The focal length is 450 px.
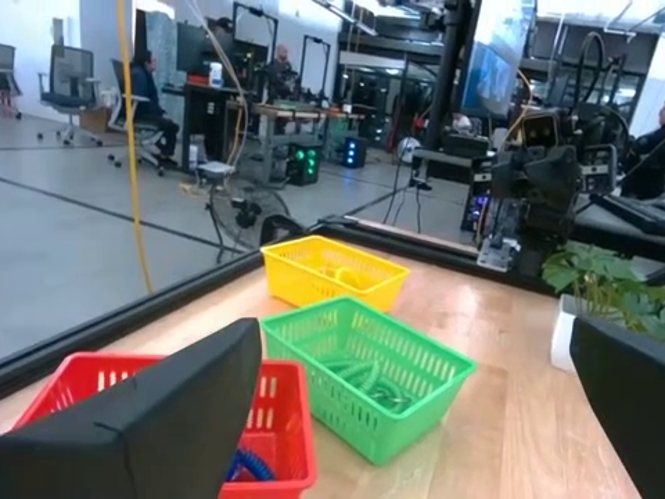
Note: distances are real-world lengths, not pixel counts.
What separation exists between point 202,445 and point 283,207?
2.73m

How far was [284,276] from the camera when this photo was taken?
527 mm

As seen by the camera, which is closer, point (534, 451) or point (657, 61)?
point (534, 451)

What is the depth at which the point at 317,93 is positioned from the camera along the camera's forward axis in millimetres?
4498

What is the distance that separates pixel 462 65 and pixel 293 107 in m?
3.21

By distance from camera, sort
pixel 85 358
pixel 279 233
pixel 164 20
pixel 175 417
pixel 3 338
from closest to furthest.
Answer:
1. pixel 175 417
2. pixel 85 358
3. pixel 279 233
4. pixel 3 338
5. pixel 164 20

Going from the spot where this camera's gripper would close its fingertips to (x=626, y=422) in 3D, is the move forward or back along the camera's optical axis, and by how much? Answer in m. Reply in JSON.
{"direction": "back", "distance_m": 0.027}

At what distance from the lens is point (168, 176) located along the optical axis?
4573 millimetres

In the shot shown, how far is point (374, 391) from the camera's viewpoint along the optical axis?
0.39 metres

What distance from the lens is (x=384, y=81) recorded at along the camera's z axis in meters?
4.33

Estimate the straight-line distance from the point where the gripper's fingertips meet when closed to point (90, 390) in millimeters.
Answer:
278

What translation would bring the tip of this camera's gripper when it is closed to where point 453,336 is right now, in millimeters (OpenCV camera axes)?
(122, 81, 403)

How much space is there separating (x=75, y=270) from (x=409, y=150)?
1970 millimetres

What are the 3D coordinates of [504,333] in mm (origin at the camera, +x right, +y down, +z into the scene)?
(213, 103, 536)

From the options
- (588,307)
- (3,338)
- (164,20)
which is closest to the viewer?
(588,307)

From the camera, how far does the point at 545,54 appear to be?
3725 millimetres

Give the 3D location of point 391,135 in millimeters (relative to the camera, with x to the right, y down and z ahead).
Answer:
(588, -1132, 4424)

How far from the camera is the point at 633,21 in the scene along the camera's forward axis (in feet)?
11.68

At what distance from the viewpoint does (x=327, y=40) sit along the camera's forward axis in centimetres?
437.8

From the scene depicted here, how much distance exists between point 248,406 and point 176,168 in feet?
15.79

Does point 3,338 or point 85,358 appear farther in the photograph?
point 3,338

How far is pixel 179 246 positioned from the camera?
2938 millimetres

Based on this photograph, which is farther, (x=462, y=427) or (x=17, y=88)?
(x=17, y=88)

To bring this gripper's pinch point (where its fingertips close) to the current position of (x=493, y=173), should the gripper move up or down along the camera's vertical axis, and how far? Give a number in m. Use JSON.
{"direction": "up", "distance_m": 0.114}

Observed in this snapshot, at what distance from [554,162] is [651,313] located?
0.650ft

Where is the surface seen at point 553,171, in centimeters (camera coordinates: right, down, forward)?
(26.2, -9.3, 51.2)

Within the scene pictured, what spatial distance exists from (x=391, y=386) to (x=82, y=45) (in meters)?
5.62
